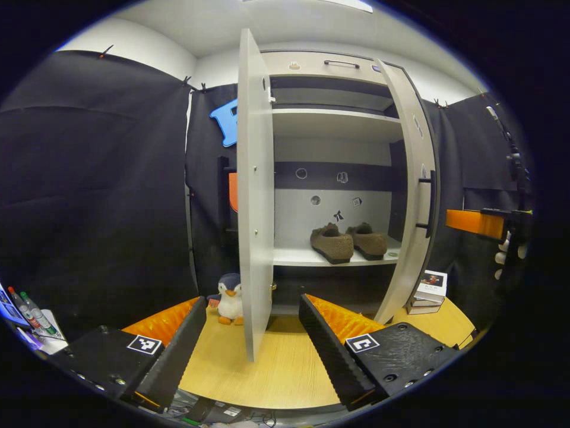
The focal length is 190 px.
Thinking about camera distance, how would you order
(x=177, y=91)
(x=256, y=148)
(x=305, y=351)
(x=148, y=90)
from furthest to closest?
(x=177, y=91), (x=148, y=90), (x=305, y=351), (x=256, y=148)

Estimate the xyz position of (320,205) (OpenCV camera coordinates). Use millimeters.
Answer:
(142, -36, 735)

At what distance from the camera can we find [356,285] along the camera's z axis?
25.02 inches

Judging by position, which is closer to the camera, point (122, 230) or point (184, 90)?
point (122, 230)

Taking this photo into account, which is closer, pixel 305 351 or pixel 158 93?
pixel 305 351

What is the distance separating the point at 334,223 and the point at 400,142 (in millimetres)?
456

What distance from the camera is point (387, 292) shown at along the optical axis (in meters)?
0.353

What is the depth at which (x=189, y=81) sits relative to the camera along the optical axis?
0.800m

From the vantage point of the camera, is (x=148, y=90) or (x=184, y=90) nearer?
(x=148, y=90)

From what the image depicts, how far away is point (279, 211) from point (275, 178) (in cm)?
14.8

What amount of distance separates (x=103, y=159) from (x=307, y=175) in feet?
2.749

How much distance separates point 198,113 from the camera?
0.906m

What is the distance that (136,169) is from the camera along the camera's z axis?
0.624 m

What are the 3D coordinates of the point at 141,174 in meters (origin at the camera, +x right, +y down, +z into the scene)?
(-0.637, -0.209, 0.653)

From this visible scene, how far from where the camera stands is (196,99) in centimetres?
88.8

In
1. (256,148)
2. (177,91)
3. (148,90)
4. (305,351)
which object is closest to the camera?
(256,148)

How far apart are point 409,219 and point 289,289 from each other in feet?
1.578

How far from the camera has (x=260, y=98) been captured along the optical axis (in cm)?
27.9

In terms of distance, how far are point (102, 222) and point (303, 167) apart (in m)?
0.851

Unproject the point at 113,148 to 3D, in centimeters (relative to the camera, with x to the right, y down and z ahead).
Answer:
(-68.3, -31.4, 48.9)

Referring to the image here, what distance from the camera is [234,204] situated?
1027mm

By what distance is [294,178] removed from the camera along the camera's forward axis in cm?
72.2

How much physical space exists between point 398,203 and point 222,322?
0.827 m
